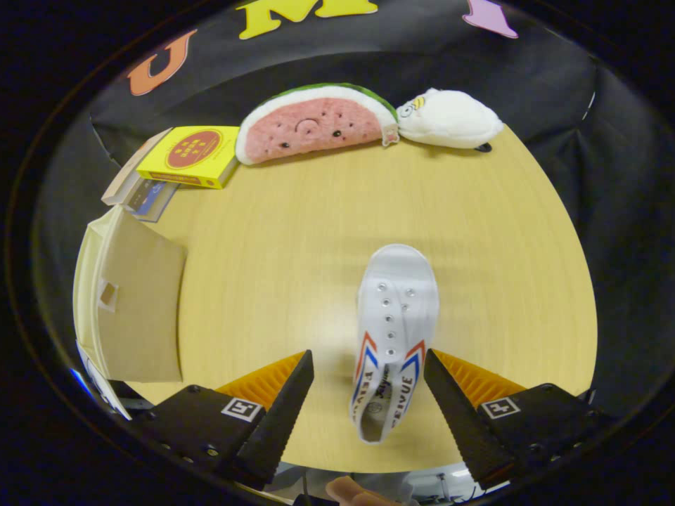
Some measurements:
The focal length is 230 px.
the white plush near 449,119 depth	10.6 inches
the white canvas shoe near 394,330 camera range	7.1 inches
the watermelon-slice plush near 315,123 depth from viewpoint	12.2 inches
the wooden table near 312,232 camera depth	12.6 inches
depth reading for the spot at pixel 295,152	14.5 inches
